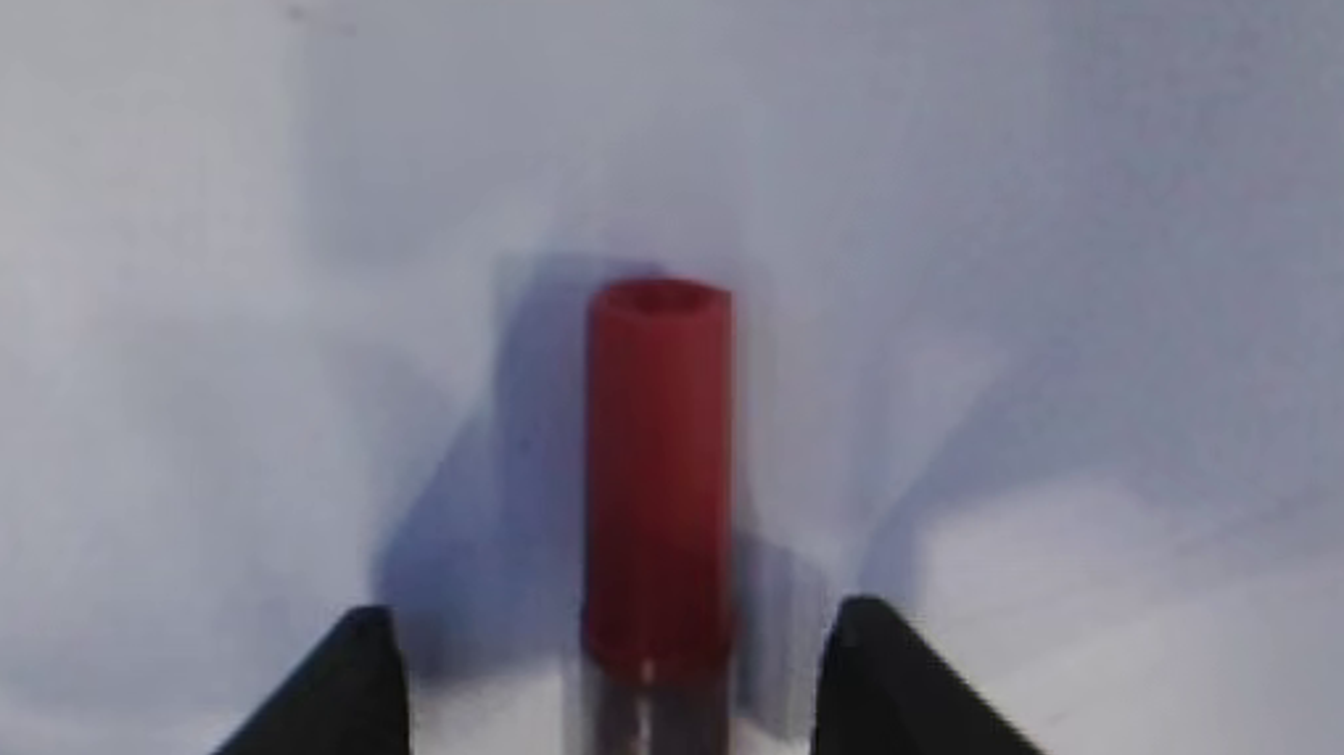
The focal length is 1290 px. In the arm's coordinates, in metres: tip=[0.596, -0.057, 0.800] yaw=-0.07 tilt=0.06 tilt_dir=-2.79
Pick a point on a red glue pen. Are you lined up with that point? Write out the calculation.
Red glue pen: at (656, 579)
Spot straight below the gripper: (602, 639)
Gap right in the picture: about 0.005 m
Gap up in the picture: about 0.012 m
Picture right, in the arm's axes = (cos(yaw), sin(yaw)) = (cos(-0.07), sin(-0.07)) = (0.998, -0.070)
Picture up, in the arm's axes = (-sin(yaw), cos(yaw)) = (0.070, 0.998)
Move = gap right * picture right + gap up * picture up = 0.005 * (0.998, -0.070) + 0.012 * (0.070, 0.998) = (0.006, 0.012) m
New position = tip + move = (0.596, -0.057) + (0.006, 0.012) = (0.602, -0.045) m
Distance to move = sqrt(0.006^2 + 0.012^2) = 0.013 m
Lined up (within 0.02 m)? 0.013 < 0.02, so yes
